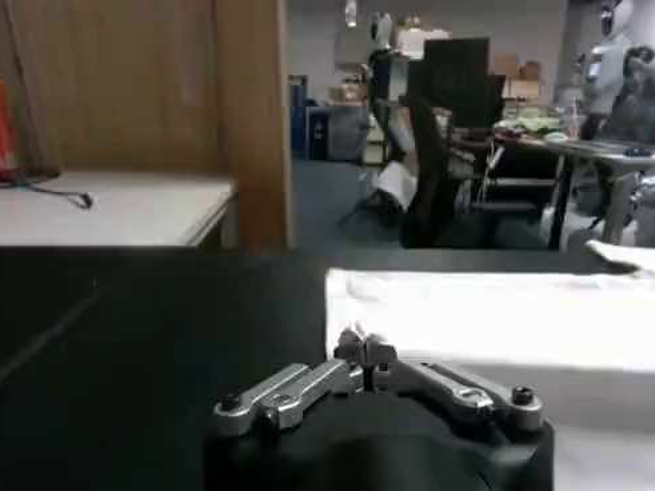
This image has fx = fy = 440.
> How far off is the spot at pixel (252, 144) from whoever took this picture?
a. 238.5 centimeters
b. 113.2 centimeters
b. 113.2 centimeters
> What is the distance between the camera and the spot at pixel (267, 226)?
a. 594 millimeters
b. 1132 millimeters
b. 1132 millimeters
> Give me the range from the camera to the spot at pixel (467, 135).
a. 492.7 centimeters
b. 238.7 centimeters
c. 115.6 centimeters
b. 238.7 centimeters
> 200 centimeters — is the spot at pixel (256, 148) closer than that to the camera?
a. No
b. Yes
b. Yes
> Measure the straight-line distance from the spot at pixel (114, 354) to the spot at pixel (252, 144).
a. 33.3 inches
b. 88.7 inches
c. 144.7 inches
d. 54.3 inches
a. 33.3 inches
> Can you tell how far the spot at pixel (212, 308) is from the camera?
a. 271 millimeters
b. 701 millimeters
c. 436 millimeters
c. 436 millimeters
